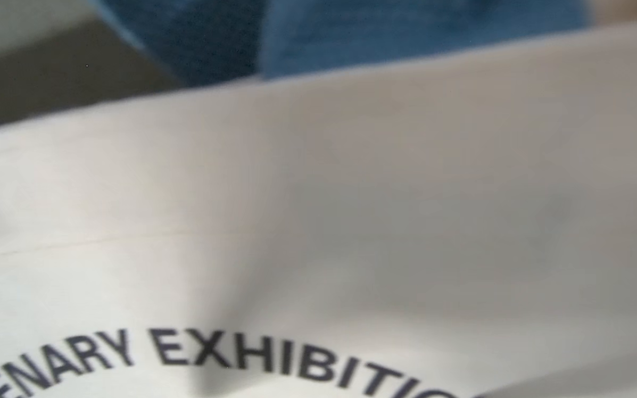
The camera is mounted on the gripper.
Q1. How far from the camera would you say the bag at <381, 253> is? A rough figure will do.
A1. The camera is 3 inches from the bag at <381, 253>.

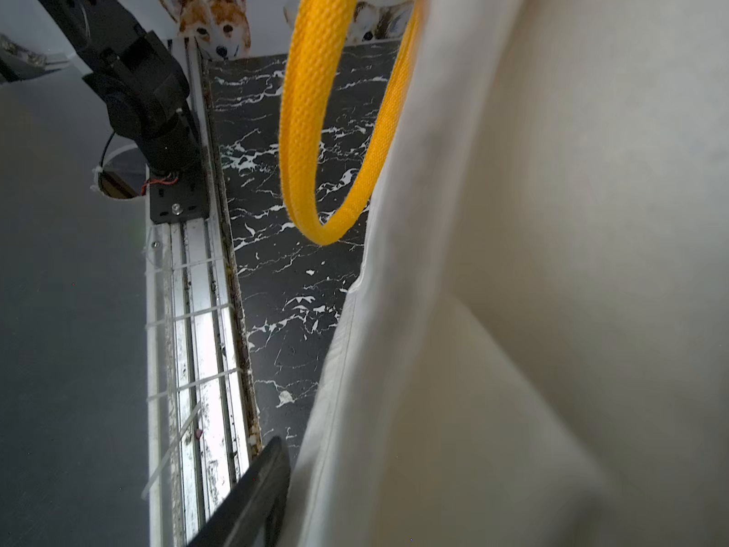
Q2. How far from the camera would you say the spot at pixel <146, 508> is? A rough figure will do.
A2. The camera is 11 inches from the spot at pixel <146, 508>.

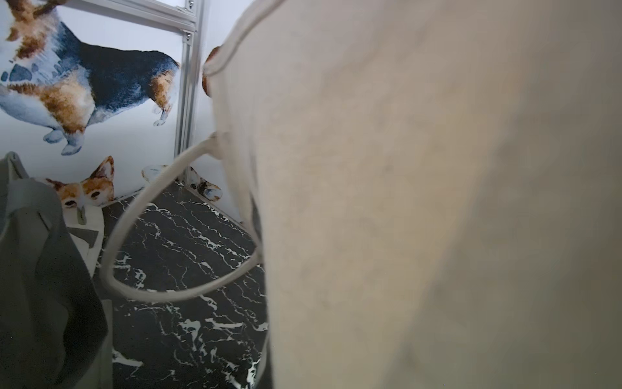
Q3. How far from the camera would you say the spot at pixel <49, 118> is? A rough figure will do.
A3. The camera is 15 inches from the spot at pixel <49, 118>.

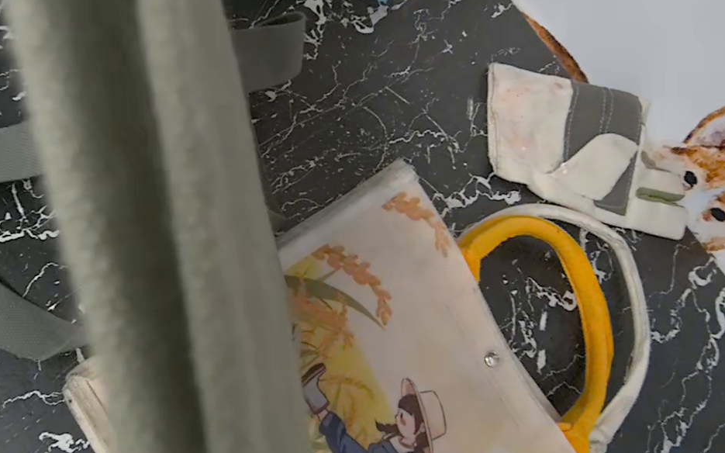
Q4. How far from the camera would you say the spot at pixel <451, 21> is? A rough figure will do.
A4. The camera is 23 inches from the spot at pixel <451, 21>.

